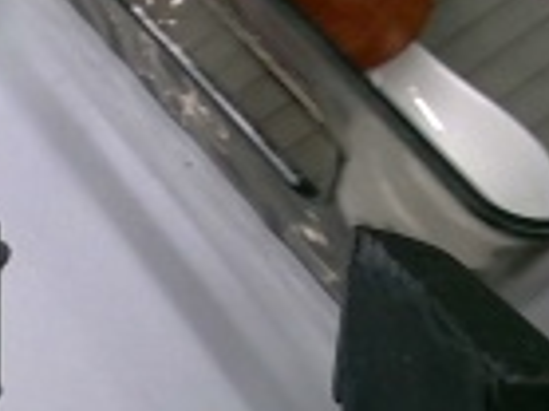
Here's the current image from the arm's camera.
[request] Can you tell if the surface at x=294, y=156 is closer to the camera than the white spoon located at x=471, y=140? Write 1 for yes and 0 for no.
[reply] 1
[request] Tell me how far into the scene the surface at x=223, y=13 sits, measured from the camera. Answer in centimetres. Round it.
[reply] The surface at x=223, y=13 sits about 16 cm away.
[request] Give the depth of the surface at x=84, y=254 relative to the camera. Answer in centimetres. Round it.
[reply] Its depth is about 20 cm.
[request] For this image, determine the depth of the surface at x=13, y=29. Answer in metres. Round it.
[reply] It's about 0.23 m away.
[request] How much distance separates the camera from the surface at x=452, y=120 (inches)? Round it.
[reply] Roughly 8 in from the viewpoint.
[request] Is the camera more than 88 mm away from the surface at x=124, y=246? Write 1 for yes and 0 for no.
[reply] 1
